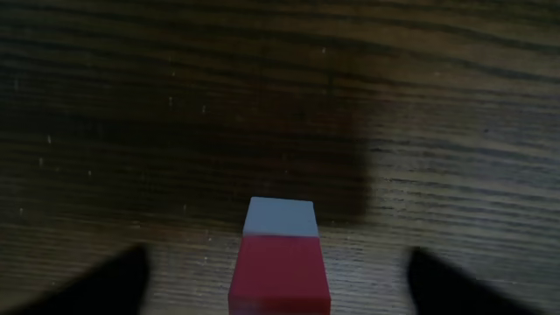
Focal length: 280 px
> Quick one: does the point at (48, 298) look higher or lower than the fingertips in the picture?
In the picture, the point at (48, 298) appears lower than the fingertips.
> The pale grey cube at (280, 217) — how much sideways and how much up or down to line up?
0.2 cm right and 0.9 cm up.
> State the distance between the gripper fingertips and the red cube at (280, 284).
Approximately 2.4 cm.
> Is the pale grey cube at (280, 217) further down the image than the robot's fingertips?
No.
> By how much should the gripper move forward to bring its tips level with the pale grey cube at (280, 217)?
1.3 cm more.
